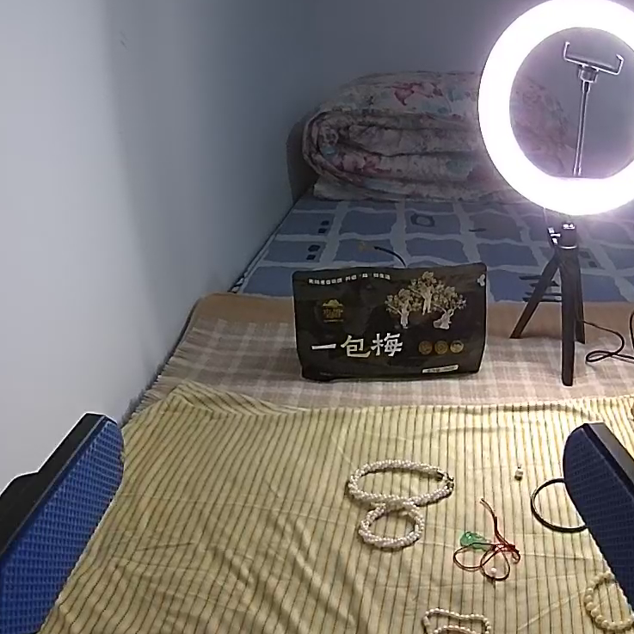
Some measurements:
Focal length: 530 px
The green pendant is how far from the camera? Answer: 16.6 inches
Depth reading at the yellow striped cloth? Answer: 15.3 inches
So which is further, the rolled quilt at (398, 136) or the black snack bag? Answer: The rolled quilt
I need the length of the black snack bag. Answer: 9.5 inches
